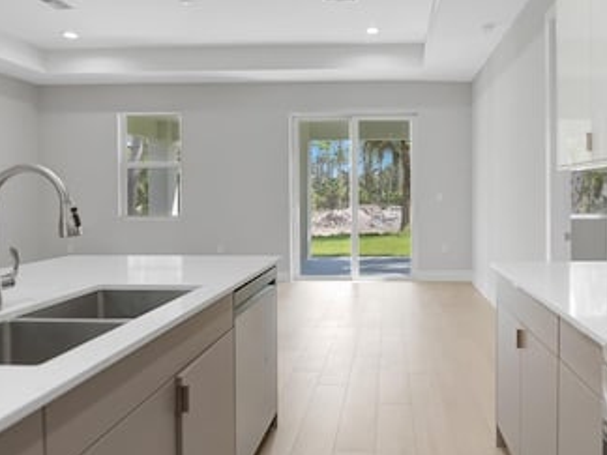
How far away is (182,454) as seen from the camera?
1601 mm

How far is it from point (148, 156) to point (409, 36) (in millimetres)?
4194

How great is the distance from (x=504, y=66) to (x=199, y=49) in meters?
3.84

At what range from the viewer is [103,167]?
320 inches

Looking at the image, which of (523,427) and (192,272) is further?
(192,272)

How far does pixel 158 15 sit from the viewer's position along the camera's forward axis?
566 centimetres

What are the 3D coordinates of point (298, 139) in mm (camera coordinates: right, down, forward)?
(-22, -1261, 7598)

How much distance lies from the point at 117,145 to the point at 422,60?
4.52 metres

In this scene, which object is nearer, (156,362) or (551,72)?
(156,362)

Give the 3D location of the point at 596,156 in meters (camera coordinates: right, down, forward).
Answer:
(1.08, -0.26, 1.81)

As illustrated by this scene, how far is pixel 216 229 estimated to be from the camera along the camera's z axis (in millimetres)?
7782

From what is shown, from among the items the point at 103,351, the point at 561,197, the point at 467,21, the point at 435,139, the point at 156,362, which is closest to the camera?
the point at 103,351

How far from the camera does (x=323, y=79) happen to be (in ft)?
23.5

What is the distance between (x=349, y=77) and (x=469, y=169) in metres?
2.06

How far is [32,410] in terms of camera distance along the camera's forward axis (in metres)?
0.92

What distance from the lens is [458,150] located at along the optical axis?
7.08 m

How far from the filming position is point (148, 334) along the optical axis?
4.36ft

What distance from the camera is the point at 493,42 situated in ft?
16.7

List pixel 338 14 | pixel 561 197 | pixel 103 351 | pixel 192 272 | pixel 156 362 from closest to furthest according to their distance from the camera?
pixel 103 351
pixel 156 362
pixel 192 272
pixel 561 197
pixel 338 14

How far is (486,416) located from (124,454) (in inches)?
83.6

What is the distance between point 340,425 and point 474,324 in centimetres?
238

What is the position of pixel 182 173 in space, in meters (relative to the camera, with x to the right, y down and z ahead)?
(-1.65, -0.79, 7.85)

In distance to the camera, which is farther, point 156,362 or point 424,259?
point 424,259
